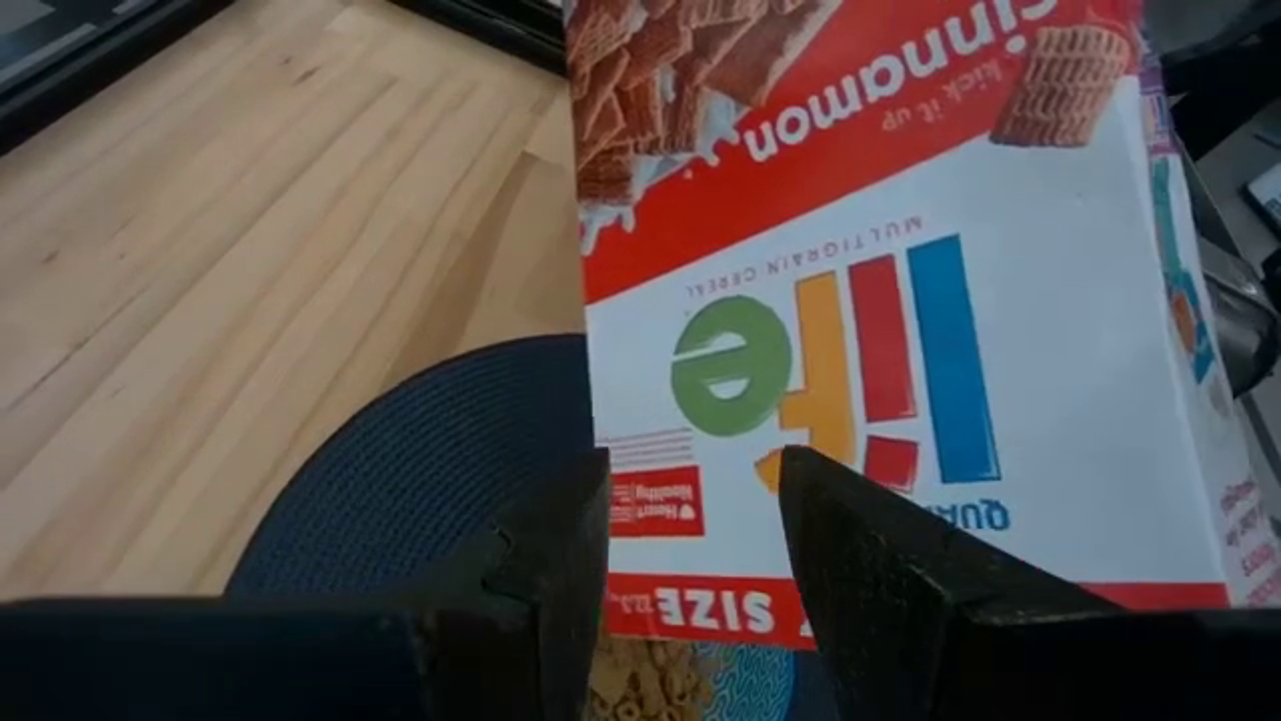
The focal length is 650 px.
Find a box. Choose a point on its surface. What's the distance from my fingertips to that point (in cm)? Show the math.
Where the fingertips would meet: at (705, 480), depth: about 11.0 cm
Box: at (895, 287), depth: about 19.0 cm
Ahead = object depth - fingertip depth = 19.0 - 11.0 = 8.0 cm
Right of the fingertips: about 6.4 cm
Down from the fingertips: about -4.2 cm
Distance = sqrt(ahead^2 + right^2 + down^2) = sqrt(8.0^2 + 6.4^2 + (-4.2)^2) = 11.1 cm
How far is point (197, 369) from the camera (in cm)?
33.5
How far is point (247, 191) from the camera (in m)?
0.407
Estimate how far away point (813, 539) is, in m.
0.091
